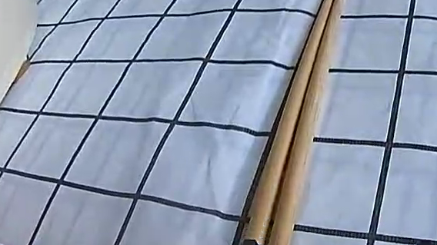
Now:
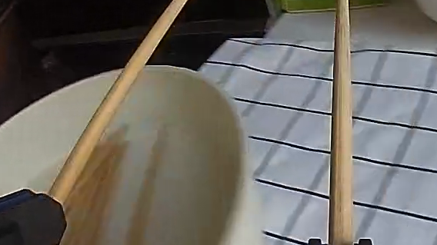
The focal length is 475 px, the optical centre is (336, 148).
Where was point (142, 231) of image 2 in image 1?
out of view
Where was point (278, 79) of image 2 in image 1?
out of view
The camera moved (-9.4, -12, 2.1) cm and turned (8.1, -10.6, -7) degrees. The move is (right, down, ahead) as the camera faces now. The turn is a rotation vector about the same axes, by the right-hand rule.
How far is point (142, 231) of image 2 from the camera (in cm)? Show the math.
Match in image 1: out of view, so can't triangulate
Estimated depth: about 28.7 cm
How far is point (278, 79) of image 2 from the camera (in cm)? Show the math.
Match in image 1: out of view, so can't triangulate
Estimated depth: about 42.3 cm
